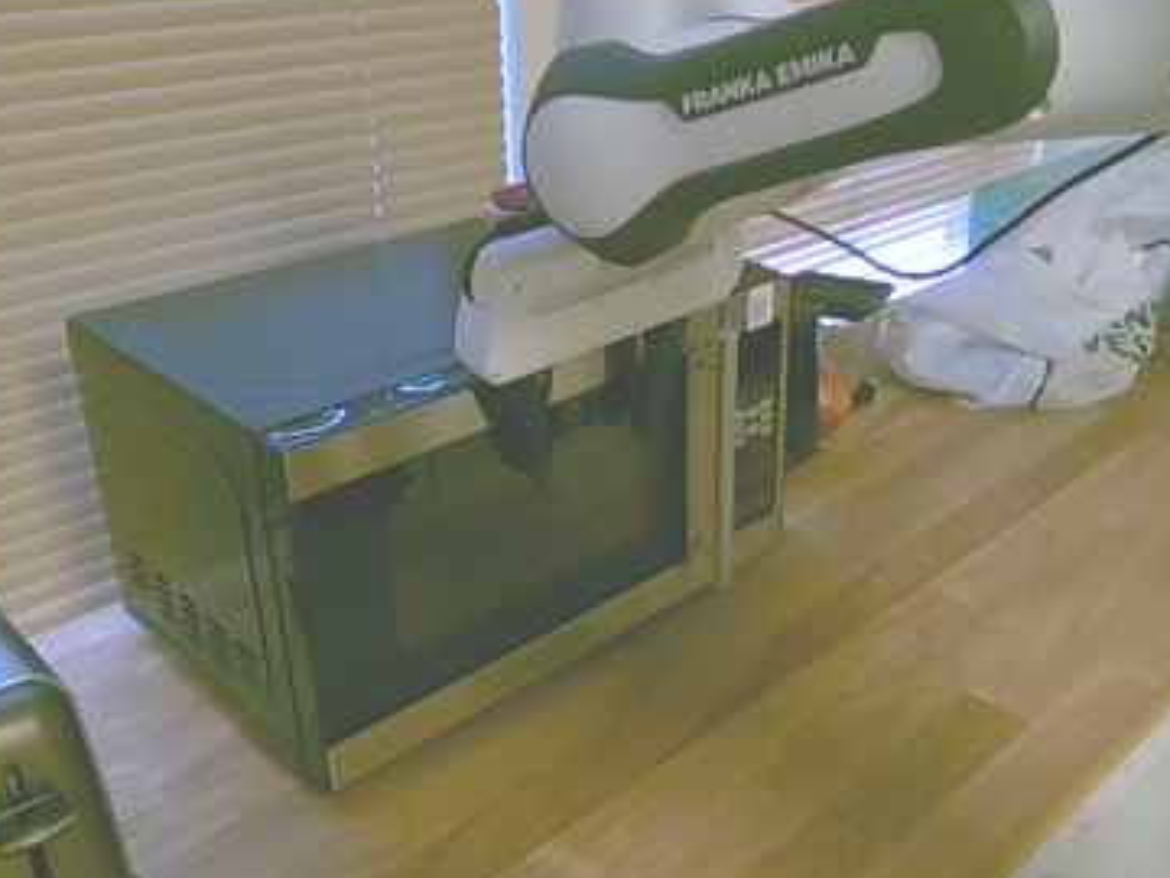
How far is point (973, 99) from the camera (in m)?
0.449
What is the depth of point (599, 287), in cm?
74.8
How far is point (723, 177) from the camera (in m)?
0.521
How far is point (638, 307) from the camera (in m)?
0.776
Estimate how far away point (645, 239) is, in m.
0.563
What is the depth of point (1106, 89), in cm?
44.4
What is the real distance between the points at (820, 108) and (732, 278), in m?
0.337
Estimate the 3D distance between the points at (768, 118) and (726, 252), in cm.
30.4
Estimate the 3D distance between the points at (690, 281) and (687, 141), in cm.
27.1
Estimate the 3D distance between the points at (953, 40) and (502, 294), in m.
0.317
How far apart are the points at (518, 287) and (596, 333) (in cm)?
7.8
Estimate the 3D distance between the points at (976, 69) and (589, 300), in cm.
33.7
